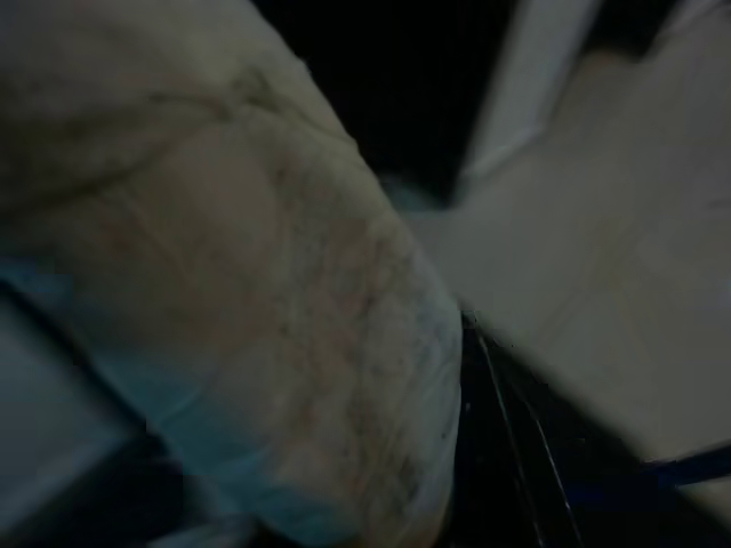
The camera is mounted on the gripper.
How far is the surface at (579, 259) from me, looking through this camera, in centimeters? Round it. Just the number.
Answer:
84
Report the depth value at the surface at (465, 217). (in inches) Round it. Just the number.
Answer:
34
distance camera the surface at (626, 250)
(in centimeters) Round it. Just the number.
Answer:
86
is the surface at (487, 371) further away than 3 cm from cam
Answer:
yep
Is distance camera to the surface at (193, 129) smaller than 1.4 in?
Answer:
nope
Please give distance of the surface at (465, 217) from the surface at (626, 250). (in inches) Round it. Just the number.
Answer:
12
